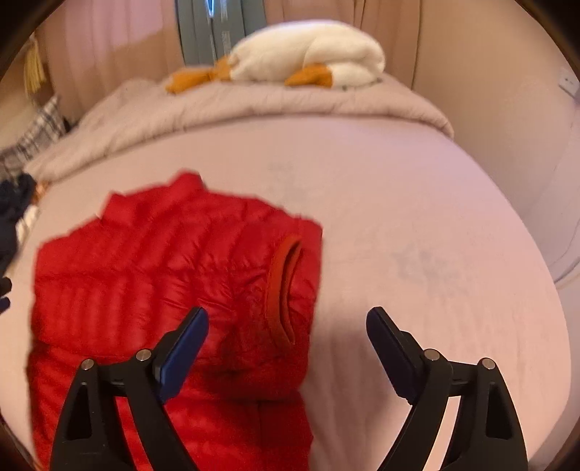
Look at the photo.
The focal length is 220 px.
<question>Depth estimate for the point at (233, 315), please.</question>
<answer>14.8 cm.</answer>
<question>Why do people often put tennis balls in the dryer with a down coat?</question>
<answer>To break up clumps and fluff the down</answer>
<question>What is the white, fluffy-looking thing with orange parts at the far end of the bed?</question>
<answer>It looks like a plush toy or cushion</answer>
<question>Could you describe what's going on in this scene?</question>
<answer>A puffy garment in bright red lies on a pale bed, with the two black jaws of a gripper reaching in from the bottom of the view. A rolled-back cover and a white plush-looking item with orange parts sit at the far end of the bed, in front of curtains. Some dark and checked fabric is bunched up at the left edge.</answer>
